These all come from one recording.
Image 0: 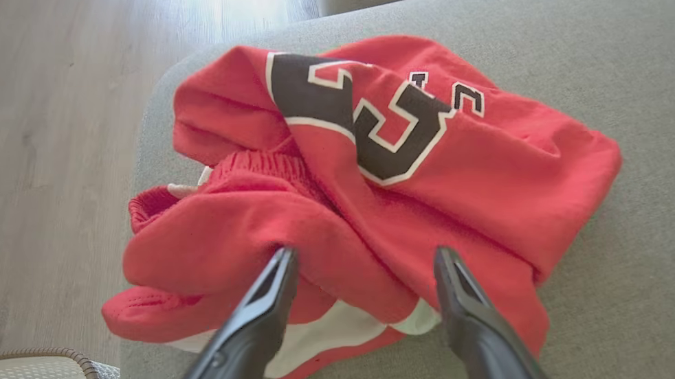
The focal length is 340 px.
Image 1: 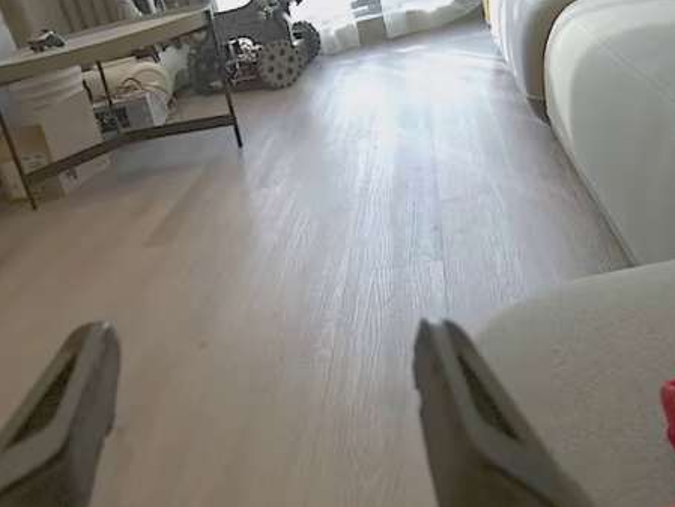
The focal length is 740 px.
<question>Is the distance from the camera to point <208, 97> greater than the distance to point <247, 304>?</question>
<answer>yes</answer>
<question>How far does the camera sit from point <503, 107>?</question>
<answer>2.16 m</answer>
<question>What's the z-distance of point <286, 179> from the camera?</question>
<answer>2.01 m</answer>
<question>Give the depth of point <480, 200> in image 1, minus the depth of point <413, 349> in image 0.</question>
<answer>1.38 m</answer>
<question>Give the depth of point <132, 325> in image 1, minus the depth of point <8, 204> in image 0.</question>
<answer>0.65 m</answer>
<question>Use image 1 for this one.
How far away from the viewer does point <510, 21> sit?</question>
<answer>2.05 m</answer>
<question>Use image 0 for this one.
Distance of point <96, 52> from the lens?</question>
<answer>1.02 m</answer>
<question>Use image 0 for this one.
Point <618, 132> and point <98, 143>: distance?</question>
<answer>0.97 m</answer>
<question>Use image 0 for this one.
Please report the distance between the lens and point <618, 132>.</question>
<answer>0.26 m</answer>
